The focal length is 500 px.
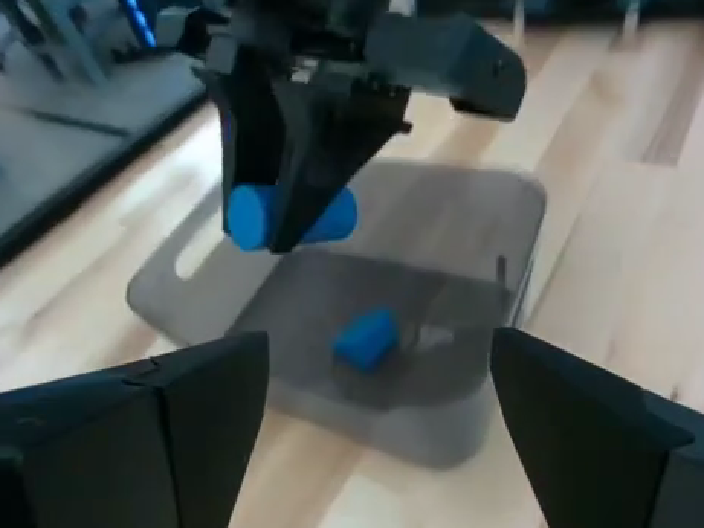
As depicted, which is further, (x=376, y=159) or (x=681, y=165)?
(x=376, y=159)

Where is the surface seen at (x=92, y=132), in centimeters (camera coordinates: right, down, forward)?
(-144.5, -73.4, 268.6)

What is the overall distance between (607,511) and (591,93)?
1.461 feet

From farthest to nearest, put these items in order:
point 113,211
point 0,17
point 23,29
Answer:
point 0,17 > point 23,29 > point 113,211

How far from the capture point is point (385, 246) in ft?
1.19

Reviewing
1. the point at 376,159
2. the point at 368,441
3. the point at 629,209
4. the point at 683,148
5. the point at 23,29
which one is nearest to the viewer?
the point at 368,441

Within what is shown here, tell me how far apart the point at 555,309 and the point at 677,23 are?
1.216 feet

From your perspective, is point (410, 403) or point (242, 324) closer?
point (410, 403)

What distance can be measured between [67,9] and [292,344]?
3525mm

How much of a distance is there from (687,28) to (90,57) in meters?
3.48

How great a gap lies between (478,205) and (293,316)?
0.16 meters

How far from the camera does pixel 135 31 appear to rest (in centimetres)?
314.1

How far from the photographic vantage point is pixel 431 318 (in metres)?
0.31

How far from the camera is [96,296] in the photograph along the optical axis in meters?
0.40

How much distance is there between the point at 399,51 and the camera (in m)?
0.15

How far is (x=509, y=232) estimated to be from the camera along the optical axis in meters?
0.34

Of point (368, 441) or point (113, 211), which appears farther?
point (113, 211)

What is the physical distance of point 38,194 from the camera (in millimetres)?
2325

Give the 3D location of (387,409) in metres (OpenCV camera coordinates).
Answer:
(0.019, 0.081, 0.274)

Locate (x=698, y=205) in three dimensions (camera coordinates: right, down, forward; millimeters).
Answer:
(224, -38, 326)

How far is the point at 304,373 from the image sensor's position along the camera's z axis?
11.91 inches

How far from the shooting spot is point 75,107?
2987 mm

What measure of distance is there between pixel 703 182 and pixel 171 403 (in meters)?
0.38
